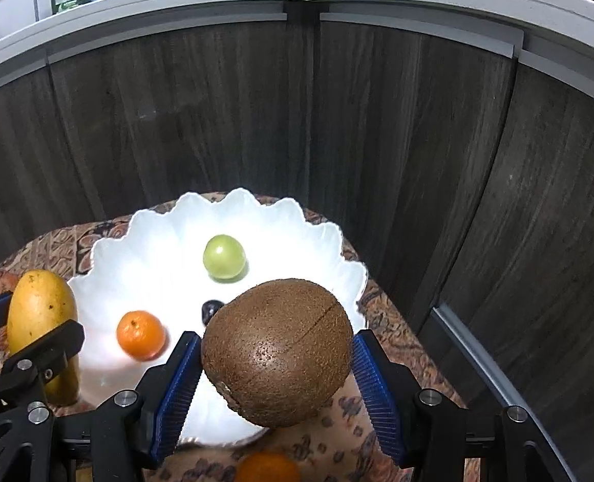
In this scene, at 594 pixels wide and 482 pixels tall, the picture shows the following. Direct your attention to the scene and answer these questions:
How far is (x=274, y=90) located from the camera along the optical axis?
52.5cm

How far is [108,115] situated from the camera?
0.42 meters

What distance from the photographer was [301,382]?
9.6cm

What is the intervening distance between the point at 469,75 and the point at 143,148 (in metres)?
0.49

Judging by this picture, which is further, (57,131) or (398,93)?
(57,131)

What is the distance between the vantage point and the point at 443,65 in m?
0.27

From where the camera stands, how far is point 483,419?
65mm

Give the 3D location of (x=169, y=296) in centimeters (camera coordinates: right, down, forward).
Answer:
(-14.1, 6.1, 32.6)

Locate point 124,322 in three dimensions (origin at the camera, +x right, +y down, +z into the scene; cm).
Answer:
(-15.7, 7.4, 25.1)

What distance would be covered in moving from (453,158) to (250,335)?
30.7 centimetres

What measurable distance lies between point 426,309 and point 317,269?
0.664 ft

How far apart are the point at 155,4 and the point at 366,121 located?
36.2cm

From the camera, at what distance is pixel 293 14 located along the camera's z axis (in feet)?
1.46

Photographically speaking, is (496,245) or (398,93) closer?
(496,245)

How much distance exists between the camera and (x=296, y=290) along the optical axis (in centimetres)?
11.6

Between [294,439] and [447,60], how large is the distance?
1.272 feet

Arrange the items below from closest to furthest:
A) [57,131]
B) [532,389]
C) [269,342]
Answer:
[269,342], [532,389], [57,131]

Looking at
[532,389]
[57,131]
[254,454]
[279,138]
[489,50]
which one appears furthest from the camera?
[279,138]

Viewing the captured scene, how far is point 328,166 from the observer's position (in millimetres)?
579

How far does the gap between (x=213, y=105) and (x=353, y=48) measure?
252mm

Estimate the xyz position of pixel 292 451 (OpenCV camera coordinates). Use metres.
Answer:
(-0.001, 0.168, 0.212)

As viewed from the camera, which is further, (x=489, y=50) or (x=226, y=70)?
(x=226, y=70)

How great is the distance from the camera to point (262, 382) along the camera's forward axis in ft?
0.31
